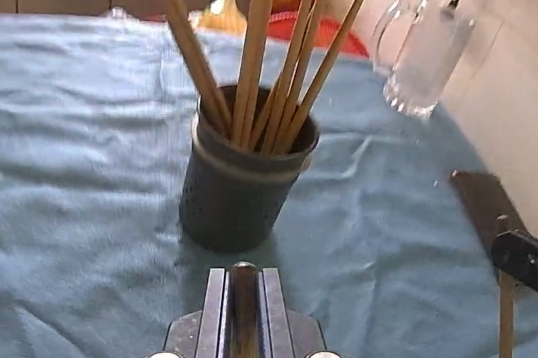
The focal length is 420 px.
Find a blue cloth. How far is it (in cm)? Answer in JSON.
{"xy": [4, 246], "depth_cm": 26.1}
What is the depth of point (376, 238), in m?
0.36
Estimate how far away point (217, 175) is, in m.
0.26
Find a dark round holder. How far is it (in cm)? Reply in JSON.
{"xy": [234, 194], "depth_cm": 26.5}
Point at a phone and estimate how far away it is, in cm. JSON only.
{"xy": [483, 196], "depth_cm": 43.0}
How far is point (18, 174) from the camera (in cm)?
31.2
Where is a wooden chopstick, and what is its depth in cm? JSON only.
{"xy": [185, 38], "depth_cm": 22.3}
